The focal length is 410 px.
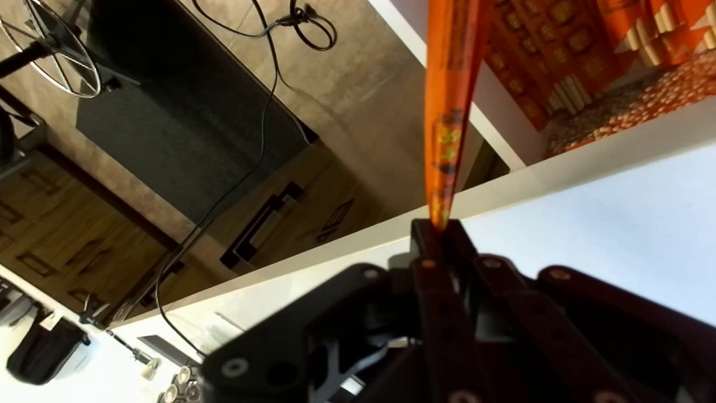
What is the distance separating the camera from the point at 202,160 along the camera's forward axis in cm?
235.9

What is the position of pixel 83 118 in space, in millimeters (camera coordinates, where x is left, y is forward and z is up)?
(1814, 2672, 548)

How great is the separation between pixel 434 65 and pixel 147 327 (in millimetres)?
1996

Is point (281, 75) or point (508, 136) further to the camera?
point (281, 75)

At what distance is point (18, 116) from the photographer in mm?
3112

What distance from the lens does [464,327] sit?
0.09 meters

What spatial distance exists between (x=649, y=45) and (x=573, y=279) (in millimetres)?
275

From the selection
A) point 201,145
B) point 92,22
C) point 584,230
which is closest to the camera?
point 584,230

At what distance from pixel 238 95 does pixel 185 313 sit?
1.01 meters

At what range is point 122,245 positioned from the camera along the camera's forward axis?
4.00 metres

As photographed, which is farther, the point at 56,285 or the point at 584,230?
the point at 56,285

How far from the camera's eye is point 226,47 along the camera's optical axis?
159.7 cm

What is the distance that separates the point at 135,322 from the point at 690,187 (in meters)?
2.15

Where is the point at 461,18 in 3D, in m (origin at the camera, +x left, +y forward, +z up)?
(-0.027, 0.111, 0.050)

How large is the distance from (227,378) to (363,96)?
4.681 ft

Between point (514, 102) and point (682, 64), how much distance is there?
119 millimetres

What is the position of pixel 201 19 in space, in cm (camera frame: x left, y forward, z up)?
(60.8, 155.9, 69.9)

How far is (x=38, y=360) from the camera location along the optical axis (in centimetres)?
379.5

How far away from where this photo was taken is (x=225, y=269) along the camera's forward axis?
1.08 metres

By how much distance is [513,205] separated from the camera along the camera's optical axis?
0.932ft

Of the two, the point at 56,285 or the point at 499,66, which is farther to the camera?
the point at 56,285

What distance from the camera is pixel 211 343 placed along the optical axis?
1209mm

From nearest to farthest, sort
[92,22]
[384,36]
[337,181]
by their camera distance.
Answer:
[337,181] < [384,36] < [92,22]
